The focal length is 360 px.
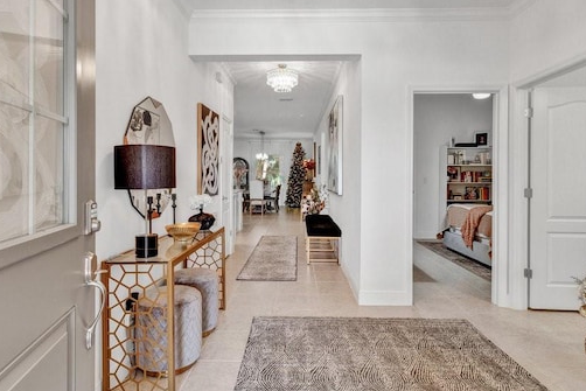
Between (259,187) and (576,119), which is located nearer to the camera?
(576,119)

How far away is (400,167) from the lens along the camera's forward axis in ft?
11.5

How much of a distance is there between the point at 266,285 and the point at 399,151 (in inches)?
80.7

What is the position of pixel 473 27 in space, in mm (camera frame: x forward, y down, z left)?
(3446, -1610, -1717)

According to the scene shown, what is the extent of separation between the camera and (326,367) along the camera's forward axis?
239 cm

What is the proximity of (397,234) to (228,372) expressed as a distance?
79.0 inches

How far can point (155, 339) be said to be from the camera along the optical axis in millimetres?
2097

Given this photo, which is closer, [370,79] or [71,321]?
[71,321]

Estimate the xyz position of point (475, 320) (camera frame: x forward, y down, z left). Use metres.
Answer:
(3.23, 1.08, -1.58)

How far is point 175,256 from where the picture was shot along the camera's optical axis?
2061 mm

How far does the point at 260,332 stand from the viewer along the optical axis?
287 centimetres

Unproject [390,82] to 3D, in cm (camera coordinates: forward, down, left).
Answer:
(347, -109, -93)

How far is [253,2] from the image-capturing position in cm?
326

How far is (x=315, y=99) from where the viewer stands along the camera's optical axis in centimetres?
717

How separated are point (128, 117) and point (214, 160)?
2.14 meters

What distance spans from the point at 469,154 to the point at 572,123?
4063 millimetres

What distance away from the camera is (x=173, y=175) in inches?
83.0

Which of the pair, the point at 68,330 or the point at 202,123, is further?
the point at 202,123

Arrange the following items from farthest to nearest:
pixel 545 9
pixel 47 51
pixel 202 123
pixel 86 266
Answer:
pixel 202 123
pixel 545 9
pixel 86 266
pixel 47 51

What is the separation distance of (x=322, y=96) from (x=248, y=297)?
444cm

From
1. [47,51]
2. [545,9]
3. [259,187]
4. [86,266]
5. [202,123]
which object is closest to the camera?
[47,51]

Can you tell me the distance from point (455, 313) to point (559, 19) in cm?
258

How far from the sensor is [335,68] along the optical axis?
512 centimetres
